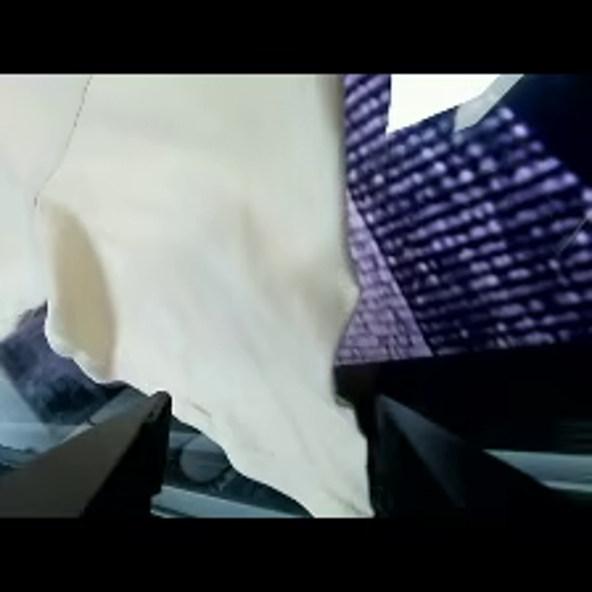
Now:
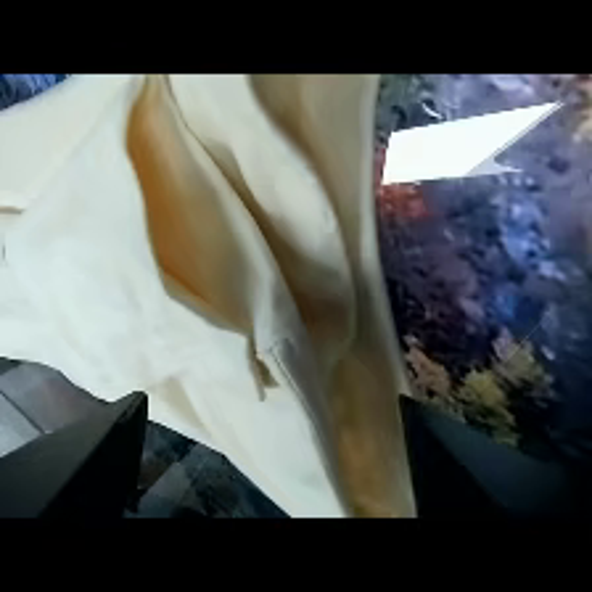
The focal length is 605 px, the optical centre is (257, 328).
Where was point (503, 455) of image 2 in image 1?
on the gripper
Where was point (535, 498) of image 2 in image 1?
on the gripper
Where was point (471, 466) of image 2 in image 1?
on the gripper
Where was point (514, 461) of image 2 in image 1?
on the gripper
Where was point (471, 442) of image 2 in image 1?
on the gripper
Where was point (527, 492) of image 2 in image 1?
on the gripper
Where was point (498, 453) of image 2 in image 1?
on the gripper
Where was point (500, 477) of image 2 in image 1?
on the gripper
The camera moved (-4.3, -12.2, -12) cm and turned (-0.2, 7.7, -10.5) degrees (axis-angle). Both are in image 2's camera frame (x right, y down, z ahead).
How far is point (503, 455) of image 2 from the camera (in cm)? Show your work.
In image 1: it moves with the camera, so can't triangulate
Depth ≈ 13.8 cm
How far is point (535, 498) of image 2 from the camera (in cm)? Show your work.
In image 1: it moves with the camera, so can't triangulate
Depth ≈ 12.2 cm
